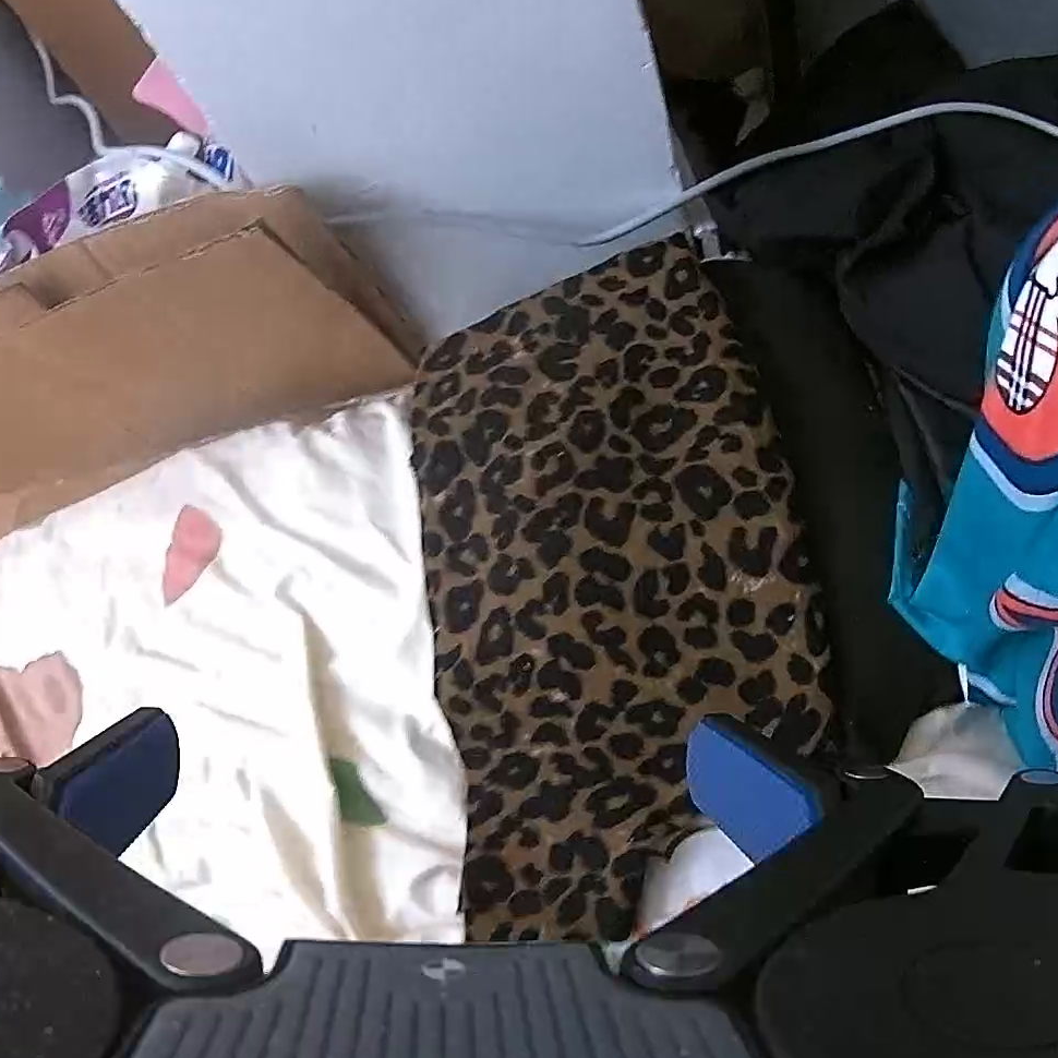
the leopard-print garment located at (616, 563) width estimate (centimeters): 19.0
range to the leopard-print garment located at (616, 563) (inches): 15.3
